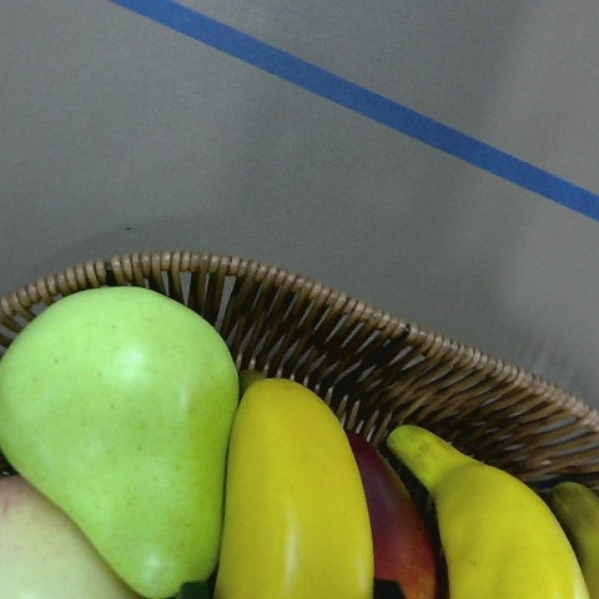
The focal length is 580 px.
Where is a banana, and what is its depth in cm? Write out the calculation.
Pixel: (508, 549)
Edges: (440, 534), (537, 494)
Apparent size = √((537 − 440)² + (534 − 494)²) = 105 px
Real size ≈ 3.3 cm
Depth = focal length × real size / apparent size = 580 × 3.3 / 105 = 18.2 cm
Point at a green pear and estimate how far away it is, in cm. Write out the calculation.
Pixel: (115, 389)
Edges: (36, 318), (221, 507)
Apparent size = √((221 − 36)² + (507 − 318)²) = 264 px
Real size ≈ 7.6 cm
Depth = focal length × real size / apparent size = 580 × 7.6 / 264 = 16.7 cm
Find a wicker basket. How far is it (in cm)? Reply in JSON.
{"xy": [383, 371], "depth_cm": 21.6}
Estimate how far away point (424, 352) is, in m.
0.20
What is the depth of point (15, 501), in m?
0.17
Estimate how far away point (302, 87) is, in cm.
23.3
